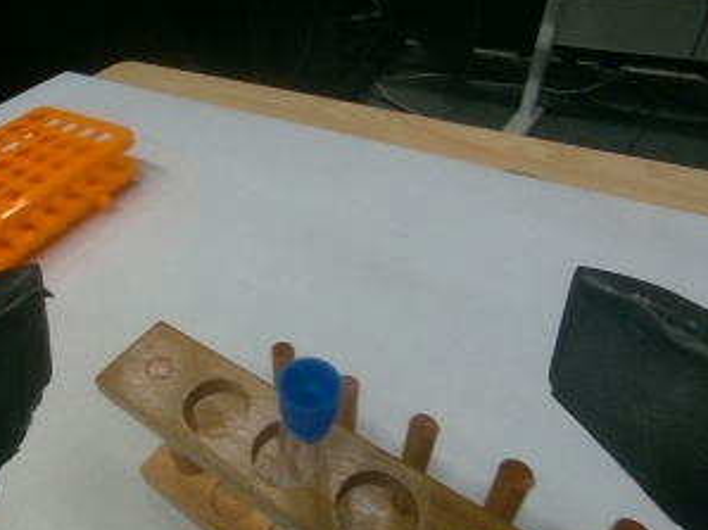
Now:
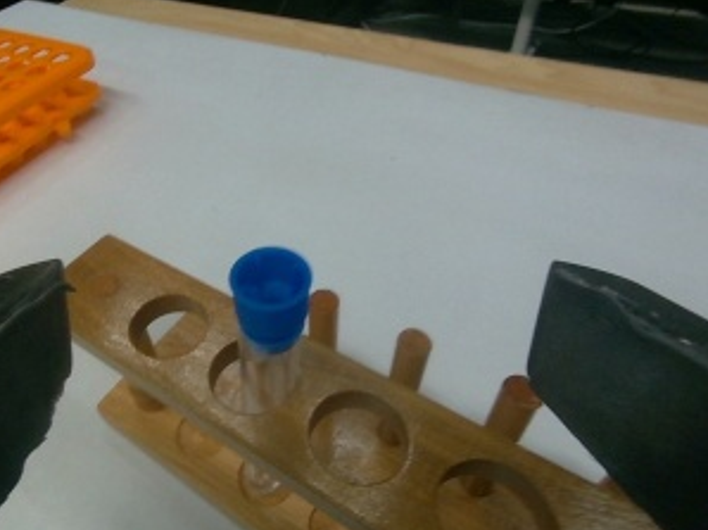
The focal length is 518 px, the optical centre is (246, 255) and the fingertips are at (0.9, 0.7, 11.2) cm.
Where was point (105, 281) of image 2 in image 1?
[159, 363]
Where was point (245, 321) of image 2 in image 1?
[288, 418]
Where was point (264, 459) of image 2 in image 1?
[298, 528]
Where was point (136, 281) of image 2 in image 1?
[187, 365]
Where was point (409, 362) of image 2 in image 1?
[419, 444]
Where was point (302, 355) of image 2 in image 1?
[330, 439]
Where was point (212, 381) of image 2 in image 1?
[254, 457]
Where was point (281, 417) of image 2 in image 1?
[312, 491]
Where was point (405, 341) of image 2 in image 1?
[415, 424]
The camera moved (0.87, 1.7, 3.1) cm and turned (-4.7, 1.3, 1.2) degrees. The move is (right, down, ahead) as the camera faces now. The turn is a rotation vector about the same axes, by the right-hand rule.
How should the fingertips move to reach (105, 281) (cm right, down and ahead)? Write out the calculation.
Match in image 1: (159, 363)
Lens distortion: small
Corrected for the turn = (159, 363) rotated by (4.7, -1.3, -1.2) degrees = (150, 322)
Shift in x = 150 − 105 = 45 px
Pixels from centre = 150 − 246 = -96 px
Depth = (focal length × move right − pixels from centre × move ahead) ÷ shift = (518 × 0.87 − (-96) × 3.1) ÷ 45 = (450.66 − (-297.6)) ÷ 45 = 748.26 ÷ 45 = 16.6 cm
Right of the camera = (x − centre x) × depth ÷ focal length = (105 − 246) × 16.6 ÷ 518 = -4.5 cm
Down from the camera = (y − centre y) × depth ÷ focal length = (281 − 255) × 16.6 ÷ 518 = 0.8 cm
Offset = (right, down, depth) − fingertips = (-4.5, 0.8, 16.6) − (0.9, 0.7, 11.2) = (-5.4, 0.1, 5.4) cm
Between the fingers? no
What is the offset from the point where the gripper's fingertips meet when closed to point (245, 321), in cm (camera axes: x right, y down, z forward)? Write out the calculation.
Match in image 1: (288, 418)
Lens distortion: small
Corrected for the turn = (288, 418) rotated by (4.7, -1.3, -1.2) degrees = (278, 371)
Shift in y = 371 − 321 = 50 px
Pixels from centre = 371 − 255 = 116 px
Depth = (focal length × move down − pixels from centre × move ahead) ÷ shift = (518 × 1.7 − 116 × 3.1) ÷ 50 = (880.6 − 359.6) ÷ 50 = 521 ÷ 50 = 10.4 cm
Right of the camera = (x − centre x) × depth ÷ focal length = (245 − 246) × 10.4 ÷ 518 = 0.0 cm
Down from the camera = (y − centre y) × depth ÷ focal length = (321 − 255) × 10.4 ÷ 518 = 1.3 cm
Offset = (right, down, depth) − fingertips = (0.0, 1.3, 10.4) − (0.9, 0.7, 11.2) = (-0.9, 0.6, -0.8) cm
Between the fingers? yes
